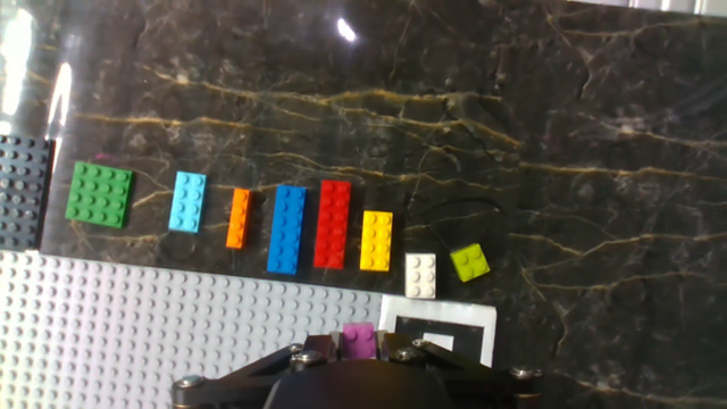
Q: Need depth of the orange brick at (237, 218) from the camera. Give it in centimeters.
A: Roughly 28.4 cm from the viewpoint.
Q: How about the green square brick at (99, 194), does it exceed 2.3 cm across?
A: yes
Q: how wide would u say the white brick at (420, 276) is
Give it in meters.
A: Roughly 0.016 m.
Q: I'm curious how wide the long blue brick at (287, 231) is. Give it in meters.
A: Looks like 0.016 m.
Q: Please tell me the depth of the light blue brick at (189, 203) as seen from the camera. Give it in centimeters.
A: 29.0 cm from the camera.
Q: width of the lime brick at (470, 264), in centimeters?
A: About 1.8 cm.
